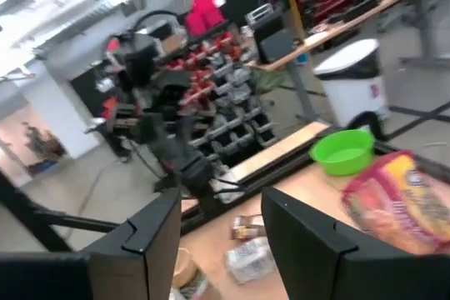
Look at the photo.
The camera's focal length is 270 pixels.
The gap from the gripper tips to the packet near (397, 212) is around 33 centimetres.
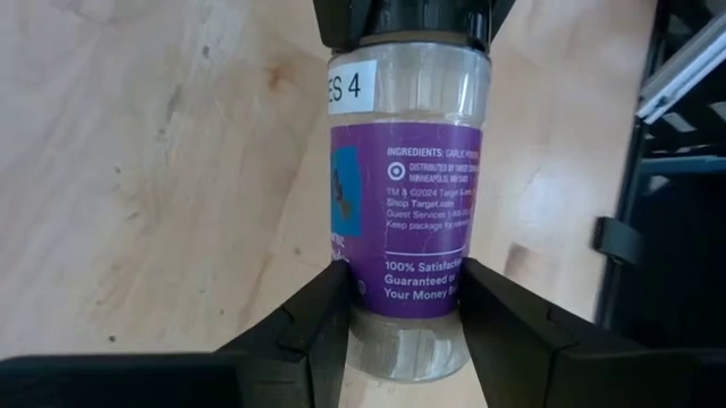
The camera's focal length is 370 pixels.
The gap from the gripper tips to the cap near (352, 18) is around 7 centimetres.
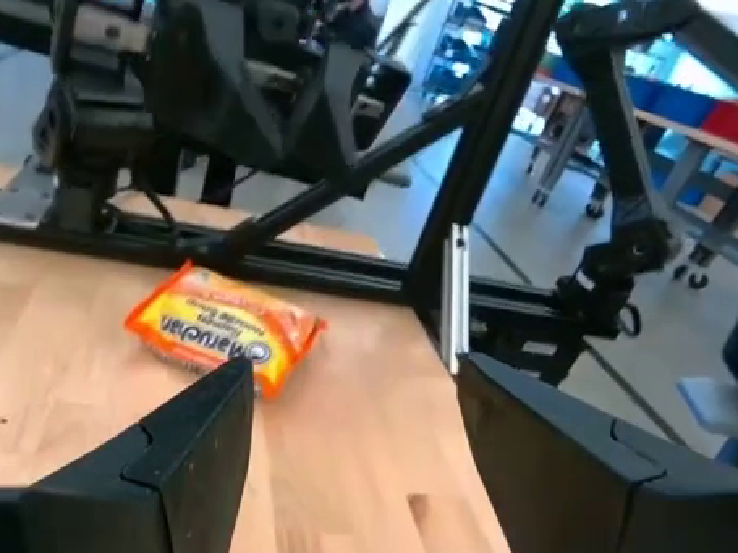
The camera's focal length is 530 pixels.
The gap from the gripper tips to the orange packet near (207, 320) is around 31 centimetres.
